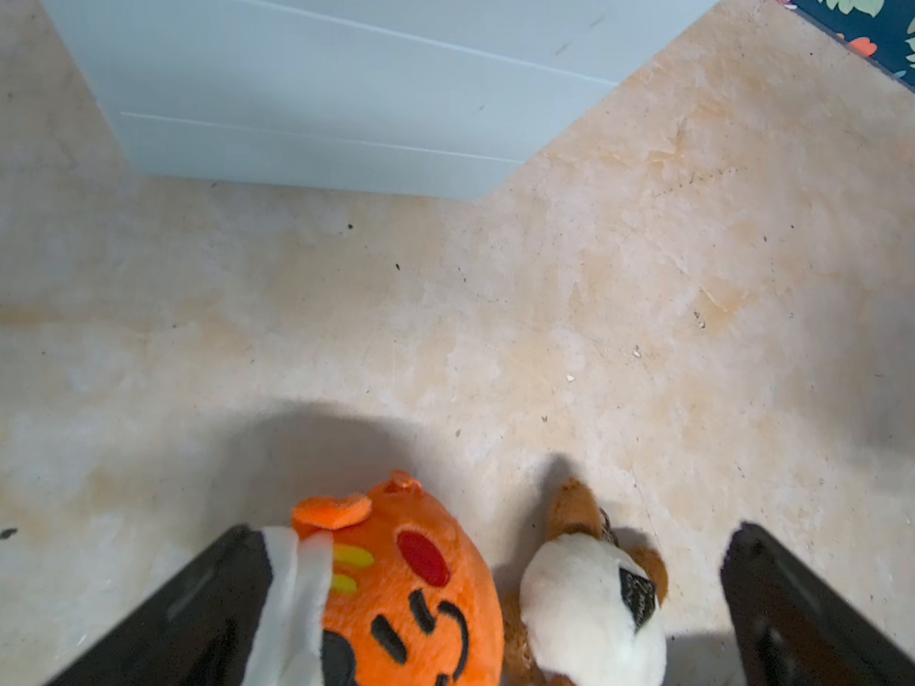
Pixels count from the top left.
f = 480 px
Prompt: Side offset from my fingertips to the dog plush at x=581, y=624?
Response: Right 1.2 in

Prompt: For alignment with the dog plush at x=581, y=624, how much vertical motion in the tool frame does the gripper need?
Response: Down 4.1 in

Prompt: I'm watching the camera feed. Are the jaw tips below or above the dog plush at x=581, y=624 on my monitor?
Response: Above

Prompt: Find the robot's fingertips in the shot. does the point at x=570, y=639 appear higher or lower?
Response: Lower

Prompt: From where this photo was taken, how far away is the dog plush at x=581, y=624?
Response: 7.2 in

